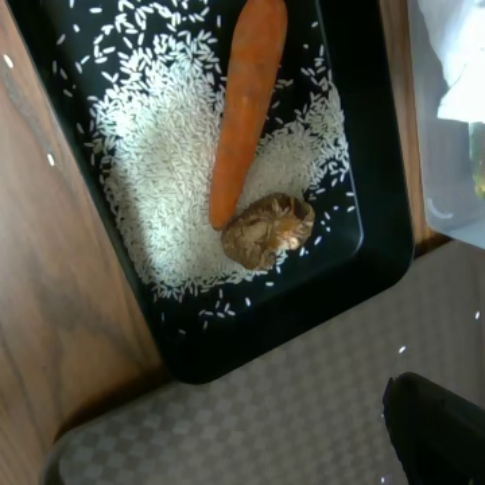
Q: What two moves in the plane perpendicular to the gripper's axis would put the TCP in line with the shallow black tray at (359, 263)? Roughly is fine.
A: The in-plane displacement from the gripper axis to the shallow black tray at (359, 263) amounts to 5 in to the right and 3 in down.
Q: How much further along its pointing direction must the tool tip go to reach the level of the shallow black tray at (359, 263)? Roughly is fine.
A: Estimated 9 in.
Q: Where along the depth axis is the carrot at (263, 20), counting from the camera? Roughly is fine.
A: Approximately 9 in.
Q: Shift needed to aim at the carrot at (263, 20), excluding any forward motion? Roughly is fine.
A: Shift it 2 in to the right and 3 in up.
